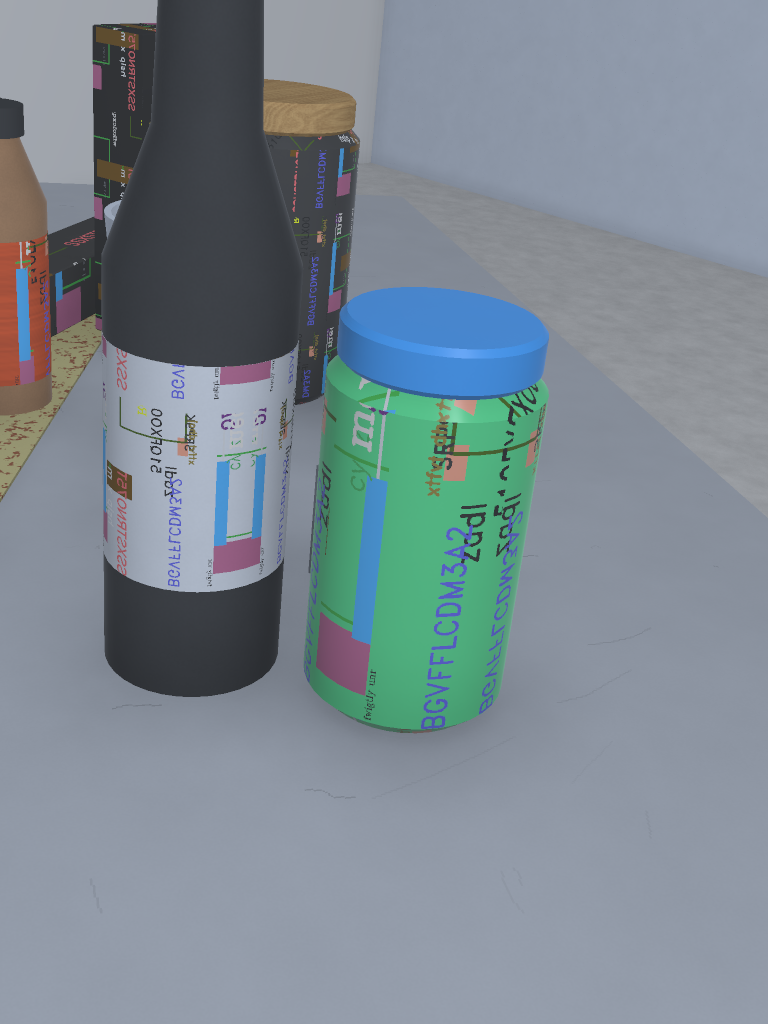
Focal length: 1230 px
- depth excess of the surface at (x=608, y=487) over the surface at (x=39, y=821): 24.1 centimeters
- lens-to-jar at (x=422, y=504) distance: 35.5 centimeters
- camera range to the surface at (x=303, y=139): 57.8 centimeters
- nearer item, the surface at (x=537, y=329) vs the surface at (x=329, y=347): The surface at (x=537, y=329)
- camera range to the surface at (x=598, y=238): 382.2 centimeters
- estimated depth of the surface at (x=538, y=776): 38.4 centimeters
